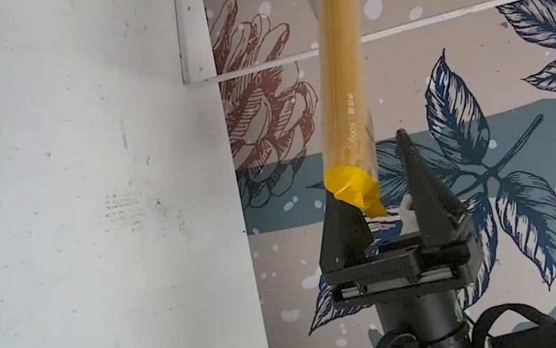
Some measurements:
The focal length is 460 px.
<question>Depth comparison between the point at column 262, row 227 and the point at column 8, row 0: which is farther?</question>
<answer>the point at column 262, row 227</answer>
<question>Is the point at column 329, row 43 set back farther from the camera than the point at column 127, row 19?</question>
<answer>no</answer>
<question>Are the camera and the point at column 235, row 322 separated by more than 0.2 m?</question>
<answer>yes</answer>
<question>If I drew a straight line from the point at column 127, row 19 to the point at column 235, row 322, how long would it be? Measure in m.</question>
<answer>roughly 0.298 m</answer>
